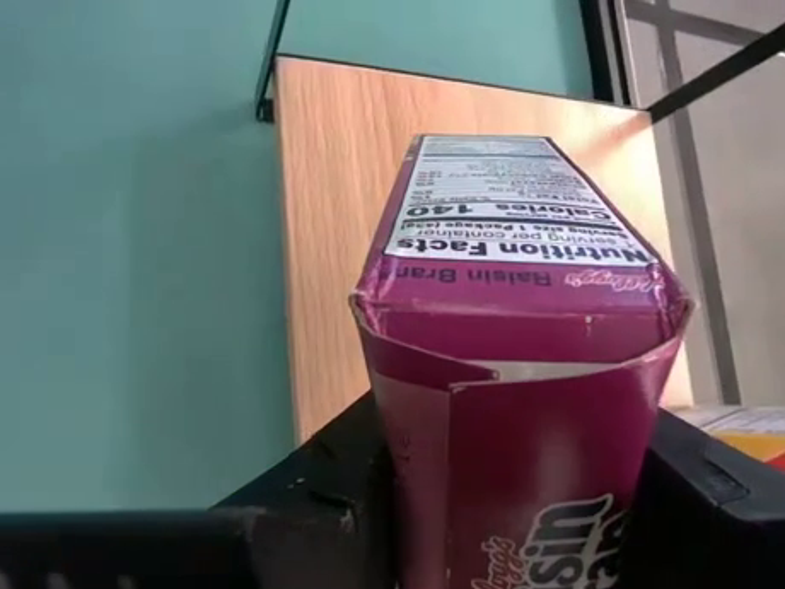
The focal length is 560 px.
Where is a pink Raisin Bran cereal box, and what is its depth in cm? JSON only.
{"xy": [517, 325], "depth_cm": 5.7}
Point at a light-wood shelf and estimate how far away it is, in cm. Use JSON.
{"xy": [330, 224], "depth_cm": 21.2}
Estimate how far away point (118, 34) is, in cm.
22.9
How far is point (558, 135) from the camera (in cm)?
26.6
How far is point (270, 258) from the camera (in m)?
0.243
